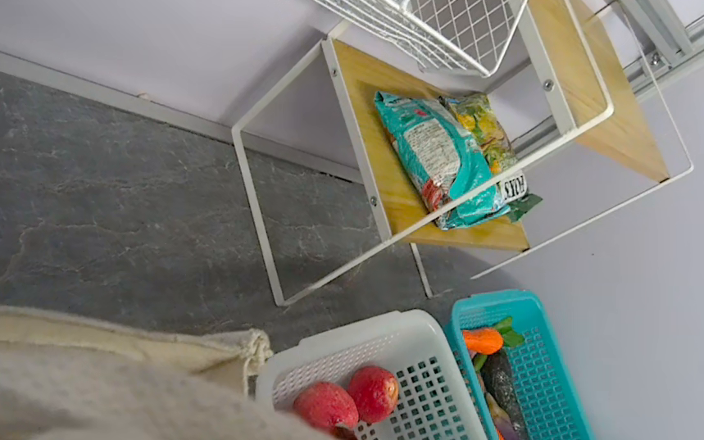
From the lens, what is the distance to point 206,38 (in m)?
0.564

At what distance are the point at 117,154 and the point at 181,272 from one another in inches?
4.62

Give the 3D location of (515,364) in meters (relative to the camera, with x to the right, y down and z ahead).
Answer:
(0.248, 0.205, 0.807)

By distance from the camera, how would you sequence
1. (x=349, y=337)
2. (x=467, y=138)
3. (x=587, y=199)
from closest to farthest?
(x=349, y=337) → (x=467, y=138) → (x=587, y=199)

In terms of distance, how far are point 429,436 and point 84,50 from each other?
493 mm

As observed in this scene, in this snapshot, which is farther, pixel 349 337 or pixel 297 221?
pixel 297 221

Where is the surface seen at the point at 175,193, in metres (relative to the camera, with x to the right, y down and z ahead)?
(-0.172, -0.021, 0.555)

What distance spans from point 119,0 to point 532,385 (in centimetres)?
68.0

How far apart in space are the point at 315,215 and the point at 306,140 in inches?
3.82

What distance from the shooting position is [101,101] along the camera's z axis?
544mm

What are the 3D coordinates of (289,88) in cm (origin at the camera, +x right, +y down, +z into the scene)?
(-6.7, -13.0, 63.1)

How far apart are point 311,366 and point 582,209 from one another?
53.8 cm

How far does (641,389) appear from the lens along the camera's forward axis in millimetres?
742

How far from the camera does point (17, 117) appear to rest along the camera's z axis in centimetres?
47.5

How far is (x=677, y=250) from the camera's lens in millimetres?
736

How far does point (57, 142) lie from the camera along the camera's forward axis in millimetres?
492

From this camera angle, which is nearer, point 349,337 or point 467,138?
point 349,337

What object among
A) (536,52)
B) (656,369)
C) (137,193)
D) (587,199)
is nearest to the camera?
(536,52)

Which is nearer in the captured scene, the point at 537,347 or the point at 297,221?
the point at 297,221

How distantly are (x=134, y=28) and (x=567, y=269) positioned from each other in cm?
64.7

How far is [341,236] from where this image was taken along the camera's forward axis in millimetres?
712

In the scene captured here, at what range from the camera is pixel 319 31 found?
1.952 ft

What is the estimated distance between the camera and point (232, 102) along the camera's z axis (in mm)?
645
